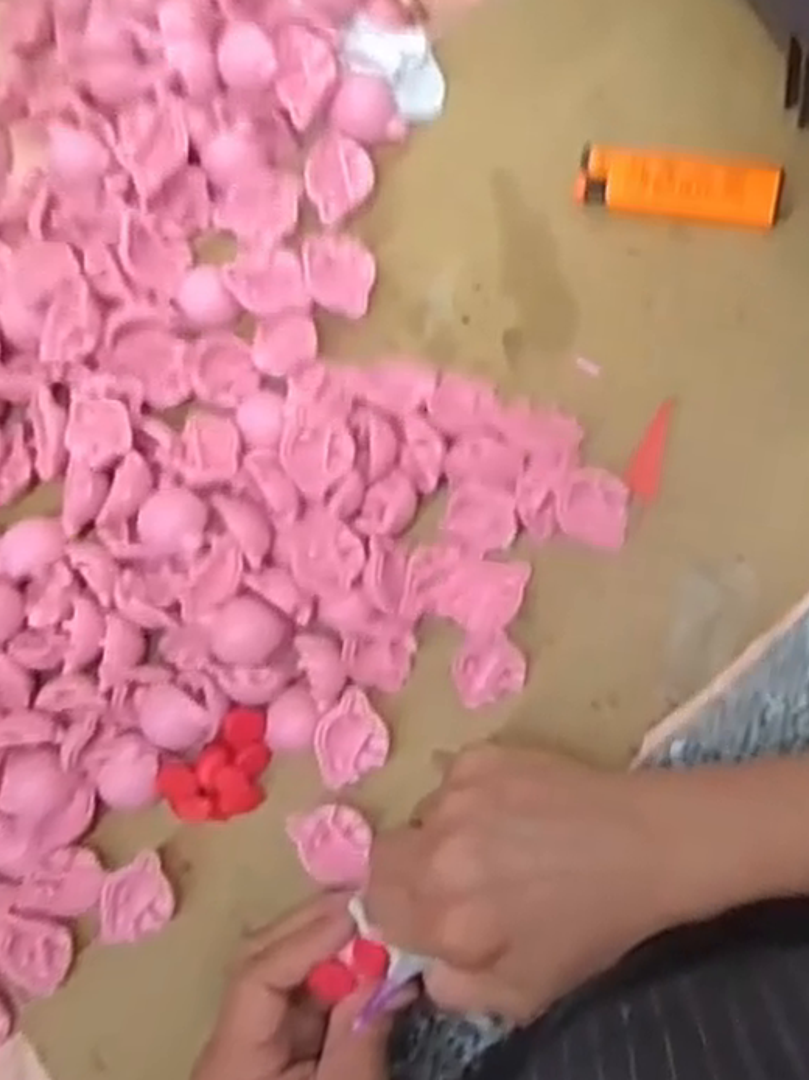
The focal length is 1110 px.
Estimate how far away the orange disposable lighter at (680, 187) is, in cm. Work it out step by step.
Endpoints: (579, 172), (782, 198)
Physical span ≈ 8.1 cm
Span in pixels = sqrt((782 - 579)^2 + (198 - 172)^2) = 205 px
Depth = focal length * physical span / span in pixels = 1110 * 8.1 / 205 = 43.9 cm
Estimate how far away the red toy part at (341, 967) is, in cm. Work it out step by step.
Endpoints: (314, 999), (384, 946)
Physical span ≈ 3.2 cm
Span in pixels = sqrt((384 - 314)^2 + (999 - 946)^2) = 88 px
Depth = focal length * physical span / span in pixels = 1110 * 3.2 / 88 = 40.4 cm
